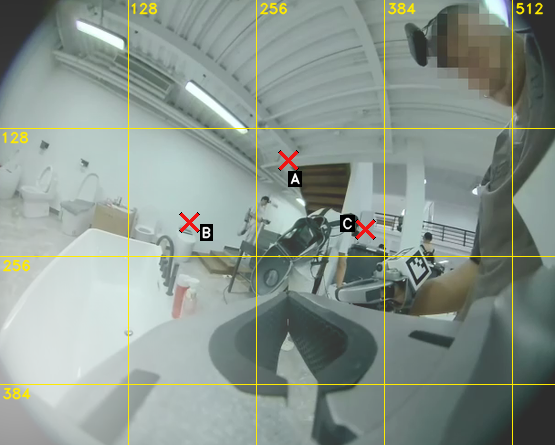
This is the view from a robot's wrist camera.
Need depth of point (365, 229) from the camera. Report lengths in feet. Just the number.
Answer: 8.7
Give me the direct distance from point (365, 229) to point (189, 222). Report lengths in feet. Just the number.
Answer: 12.8
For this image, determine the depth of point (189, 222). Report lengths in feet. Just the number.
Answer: 9.6
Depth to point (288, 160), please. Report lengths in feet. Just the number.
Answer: 9.1
